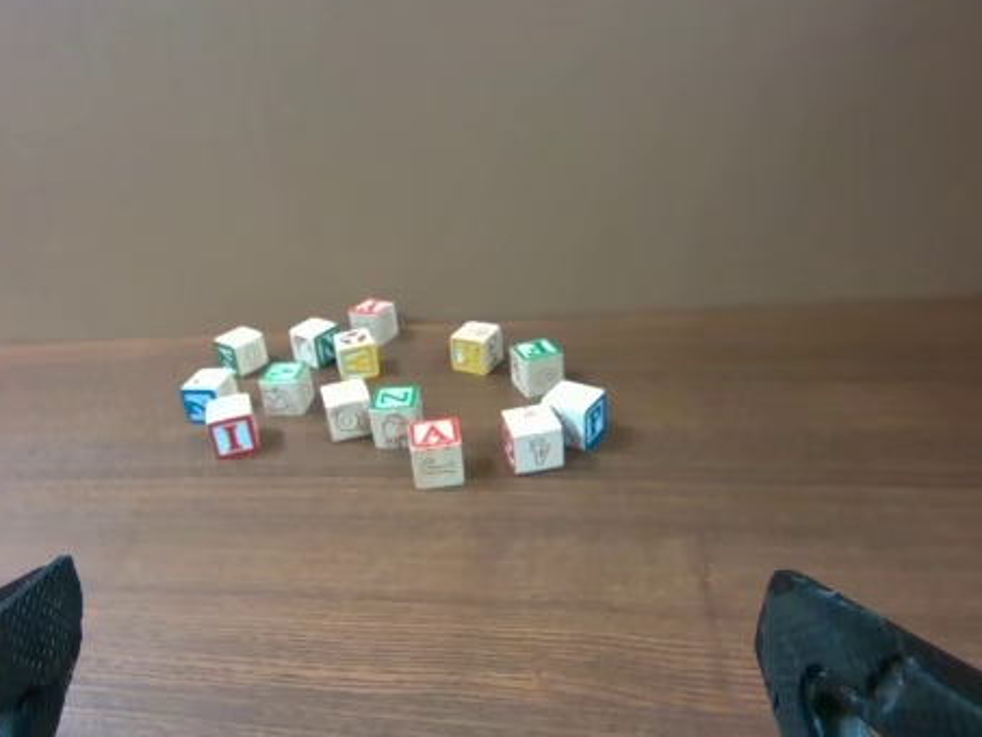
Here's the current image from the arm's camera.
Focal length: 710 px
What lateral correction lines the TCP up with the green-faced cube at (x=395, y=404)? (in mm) Left: 18 millimeters
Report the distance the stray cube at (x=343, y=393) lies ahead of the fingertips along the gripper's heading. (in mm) 351 millimeters
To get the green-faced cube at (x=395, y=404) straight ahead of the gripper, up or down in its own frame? Down
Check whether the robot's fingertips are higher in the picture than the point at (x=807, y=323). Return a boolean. False
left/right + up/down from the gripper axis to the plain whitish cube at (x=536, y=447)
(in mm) Right: 67 millimeters and down: 156 millimeters
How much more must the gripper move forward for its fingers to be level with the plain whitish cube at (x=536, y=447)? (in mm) 282 millimeters
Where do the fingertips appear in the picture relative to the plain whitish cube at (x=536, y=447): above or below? Below
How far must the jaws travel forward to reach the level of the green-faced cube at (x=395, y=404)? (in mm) 330 millimeters
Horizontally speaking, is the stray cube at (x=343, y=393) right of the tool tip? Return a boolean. False
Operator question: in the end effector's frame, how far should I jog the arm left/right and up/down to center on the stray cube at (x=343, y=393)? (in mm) Left: 54 millimeters and down: 158 millimeters
